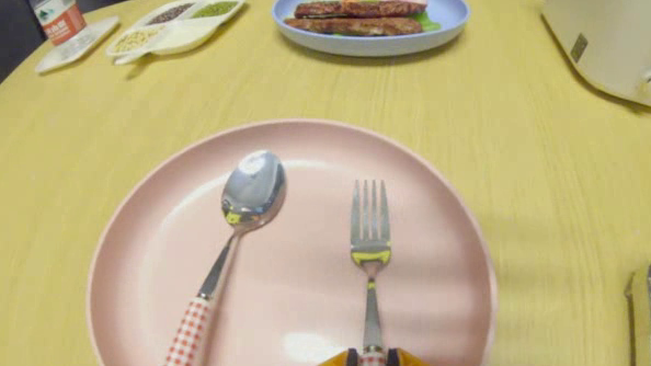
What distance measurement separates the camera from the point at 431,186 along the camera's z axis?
0.587 feet

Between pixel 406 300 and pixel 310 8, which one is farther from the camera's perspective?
pixel 310 8

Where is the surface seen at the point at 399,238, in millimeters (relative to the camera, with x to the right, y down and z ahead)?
(38, 33, 177)

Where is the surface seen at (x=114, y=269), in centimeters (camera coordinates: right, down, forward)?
(-12.0, 5.0, 16.4)

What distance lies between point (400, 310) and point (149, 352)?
0.131 meters

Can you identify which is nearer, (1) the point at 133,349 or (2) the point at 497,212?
(1) the point at 133,349

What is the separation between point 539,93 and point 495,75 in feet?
0.146

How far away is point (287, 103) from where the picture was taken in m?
0.267

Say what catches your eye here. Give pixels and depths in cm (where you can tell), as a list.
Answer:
- white tray (76, 44)
- fork (370, 242): 17.6 cm
- cream toaster (629, 20): 17.5 cm
- spoon (229, 242): 18.1 cm
- small water bottle (54, 2)
- pink plate (444, 218): 17.1 cm

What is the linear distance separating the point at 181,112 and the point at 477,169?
234 mm

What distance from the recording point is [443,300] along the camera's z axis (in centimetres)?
15.1

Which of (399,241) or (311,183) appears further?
(311,183)

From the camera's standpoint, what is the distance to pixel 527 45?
1.031 feet

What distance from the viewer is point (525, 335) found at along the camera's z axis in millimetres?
138

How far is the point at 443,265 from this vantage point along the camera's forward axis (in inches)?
6.37

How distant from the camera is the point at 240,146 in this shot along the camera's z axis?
0.210 meters

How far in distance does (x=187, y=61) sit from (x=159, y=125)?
0.109m

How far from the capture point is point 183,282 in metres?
0.170
